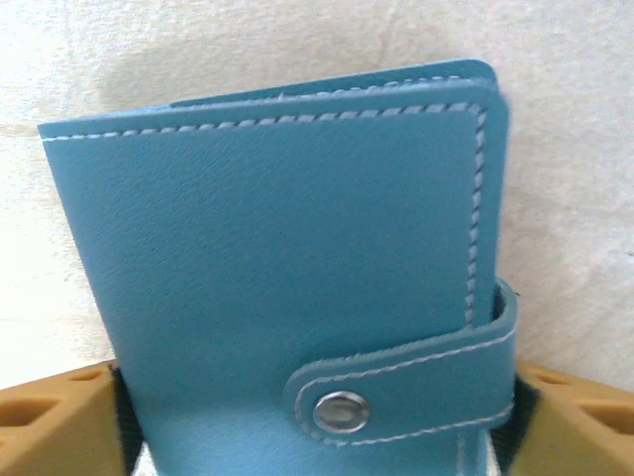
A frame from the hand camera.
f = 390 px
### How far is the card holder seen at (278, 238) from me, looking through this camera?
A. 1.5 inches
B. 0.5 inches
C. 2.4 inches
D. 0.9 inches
C

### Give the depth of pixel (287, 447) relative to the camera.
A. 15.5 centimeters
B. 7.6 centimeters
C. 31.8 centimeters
B

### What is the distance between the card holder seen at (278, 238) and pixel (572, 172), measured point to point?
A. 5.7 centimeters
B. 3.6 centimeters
A

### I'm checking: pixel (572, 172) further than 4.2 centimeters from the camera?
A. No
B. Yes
B

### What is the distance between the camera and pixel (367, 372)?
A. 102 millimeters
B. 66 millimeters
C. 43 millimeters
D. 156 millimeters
B

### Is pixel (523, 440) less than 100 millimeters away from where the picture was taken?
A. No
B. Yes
B

